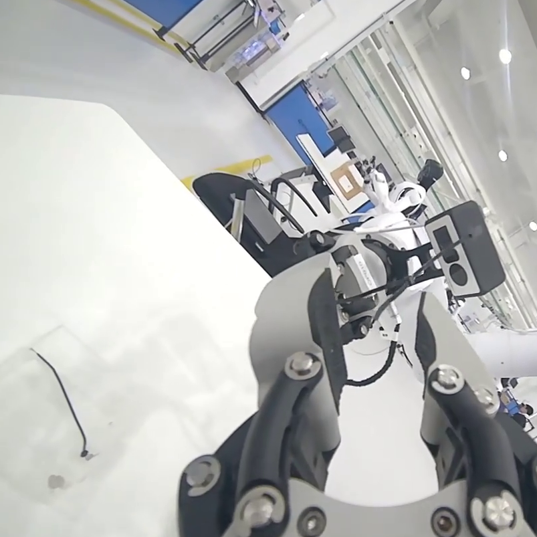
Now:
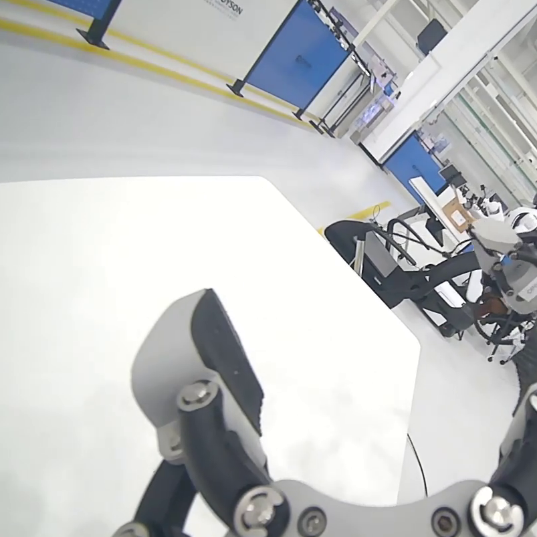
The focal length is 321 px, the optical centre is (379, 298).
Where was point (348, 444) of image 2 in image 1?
hidden
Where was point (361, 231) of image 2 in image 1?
[240, 188]
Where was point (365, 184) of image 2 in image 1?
[243, 131]
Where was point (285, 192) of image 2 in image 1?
[141, 127]
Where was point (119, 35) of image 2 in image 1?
out of view
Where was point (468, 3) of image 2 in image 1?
out of view
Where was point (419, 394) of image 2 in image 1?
hidden
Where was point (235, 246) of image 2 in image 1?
[61, 196]
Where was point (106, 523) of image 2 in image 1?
out of view
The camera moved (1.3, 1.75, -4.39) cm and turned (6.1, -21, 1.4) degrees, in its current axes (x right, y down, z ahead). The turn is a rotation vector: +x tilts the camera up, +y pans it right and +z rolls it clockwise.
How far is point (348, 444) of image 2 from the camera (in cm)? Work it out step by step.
In image 1: hidden, so can't triangulate
Depth by eye: about 44.6 cm
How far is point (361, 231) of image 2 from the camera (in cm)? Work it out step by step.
In image 1: (240, 188)
Lens distortion: small
Without the rotation = (240, 188) rotated by (-6.1, 21, -1.4) degrees = (366, 234)
Parallax in x = 366 - 361 = 5 px, too small to triangulate
Depth by eye: about 127.0 cm
